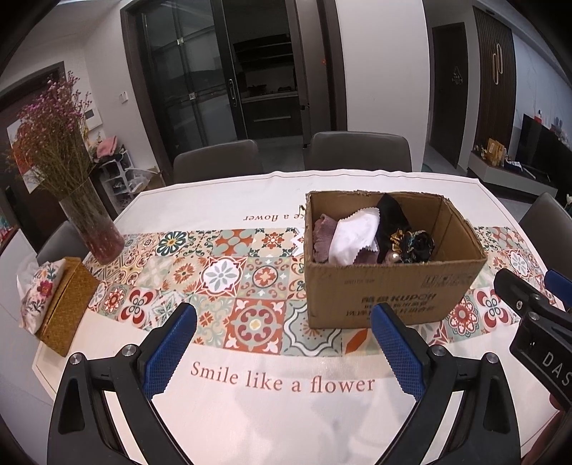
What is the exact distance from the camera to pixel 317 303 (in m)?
0.27

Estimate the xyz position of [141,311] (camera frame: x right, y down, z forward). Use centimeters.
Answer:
(-30.1, 14.5, 38.2)

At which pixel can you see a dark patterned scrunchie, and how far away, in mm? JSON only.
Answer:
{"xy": [417, 245], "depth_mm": 298}

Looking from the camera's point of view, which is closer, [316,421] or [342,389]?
[316,421]

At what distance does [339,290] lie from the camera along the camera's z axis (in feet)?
0.79

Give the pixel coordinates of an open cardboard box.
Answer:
[393,300]

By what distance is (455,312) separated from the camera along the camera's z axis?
11.44 inches

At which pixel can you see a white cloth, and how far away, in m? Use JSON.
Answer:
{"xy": [354, 236], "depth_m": 0.298}

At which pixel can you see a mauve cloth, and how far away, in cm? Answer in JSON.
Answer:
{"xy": [322, 233], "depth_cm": 33.7}

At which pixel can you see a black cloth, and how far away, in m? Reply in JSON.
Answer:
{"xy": [391, 215], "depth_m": 0.318}

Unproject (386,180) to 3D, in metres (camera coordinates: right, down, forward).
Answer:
(0.333, -0.203, 0.633)

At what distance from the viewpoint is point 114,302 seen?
0.41 m

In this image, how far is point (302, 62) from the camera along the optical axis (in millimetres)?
1194

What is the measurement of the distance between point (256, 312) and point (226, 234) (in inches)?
9.33

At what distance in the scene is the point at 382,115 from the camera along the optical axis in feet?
3.88

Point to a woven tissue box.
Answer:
[61, 304]

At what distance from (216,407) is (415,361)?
0.30m

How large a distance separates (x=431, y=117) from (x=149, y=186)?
13.182 feet

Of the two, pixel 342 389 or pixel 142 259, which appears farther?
pixel 142 259

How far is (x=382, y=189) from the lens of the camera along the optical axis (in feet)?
1.96

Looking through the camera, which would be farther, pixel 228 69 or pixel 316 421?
pixel 228 69

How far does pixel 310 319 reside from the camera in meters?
0.30

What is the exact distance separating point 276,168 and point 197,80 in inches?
54.35
